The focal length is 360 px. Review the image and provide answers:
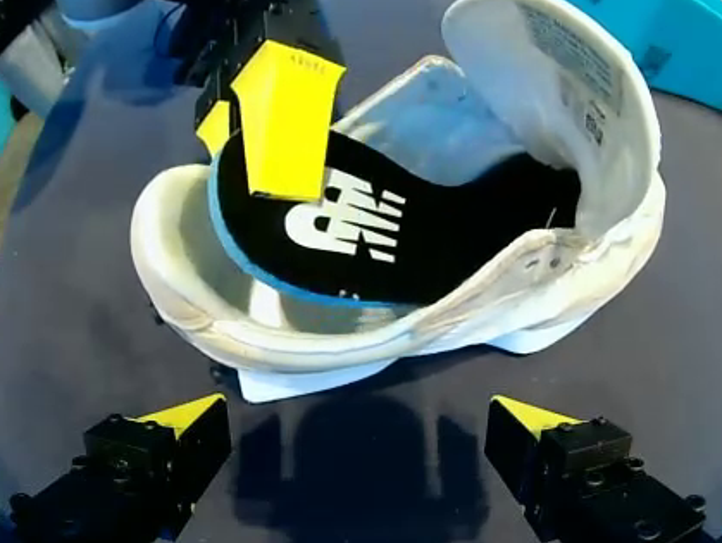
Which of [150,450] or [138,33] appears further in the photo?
[138,33]

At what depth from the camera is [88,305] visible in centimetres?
20.0

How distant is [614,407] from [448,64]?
214 mm

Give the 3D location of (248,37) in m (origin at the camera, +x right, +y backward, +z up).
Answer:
(-0.031, -0.083, 0.065)

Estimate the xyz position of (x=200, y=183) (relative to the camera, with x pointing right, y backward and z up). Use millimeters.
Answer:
(-51, -105, 28)

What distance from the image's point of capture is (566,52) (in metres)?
0.07

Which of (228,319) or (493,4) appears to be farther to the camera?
(228,319)

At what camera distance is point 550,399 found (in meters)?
0.18

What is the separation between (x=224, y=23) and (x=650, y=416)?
318mm

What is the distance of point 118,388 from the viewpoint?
0.18 m

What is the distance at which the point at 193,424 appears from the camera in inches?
3.17

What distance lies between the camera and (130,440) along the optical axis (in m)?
0.06

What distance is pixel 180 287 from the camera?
0.09 m

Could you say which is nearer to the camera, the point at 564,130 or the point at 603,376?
the point at 564,130

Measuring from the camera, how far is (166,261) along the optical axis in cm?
8.5

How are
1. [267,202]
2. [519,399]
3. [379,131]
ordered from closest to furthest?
[267,202] < [379,131] < [519,399]

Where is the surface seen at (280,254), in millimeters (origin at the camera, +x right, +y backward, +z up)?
(-21, -94, 5)

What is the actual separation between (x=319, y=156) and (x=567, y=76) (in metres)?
0.07

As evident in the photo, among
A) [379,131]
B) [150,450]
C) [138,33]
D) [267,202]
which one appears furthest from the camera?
[138,33]

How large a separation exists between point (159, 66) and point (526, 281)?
0.38 metres

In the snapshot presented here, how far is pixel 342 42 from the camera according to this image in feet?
0.93
